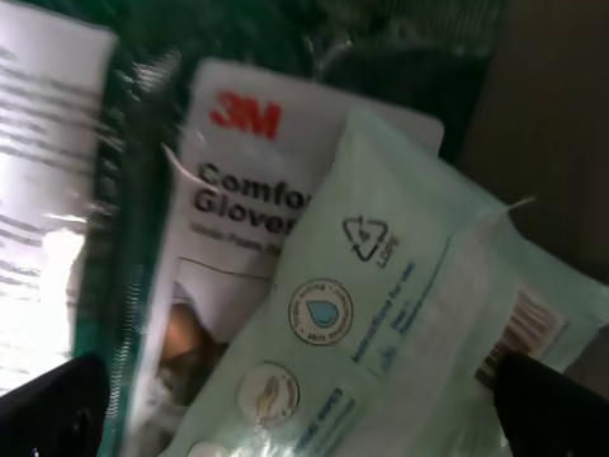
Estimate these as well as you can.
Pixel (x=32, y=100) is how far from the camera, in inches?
Maybe 4.0 inches.
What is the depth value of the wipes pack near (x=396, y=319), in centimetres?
Maybe 9.3 centimetres.
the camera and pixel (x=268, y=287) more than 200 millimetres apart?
no
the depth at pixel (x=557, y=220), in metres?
It's about 0.103 metres away.
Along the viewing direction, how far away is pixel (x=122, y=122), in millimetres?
101 millimetres or so.
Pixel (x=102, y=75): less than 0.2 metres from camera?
yes
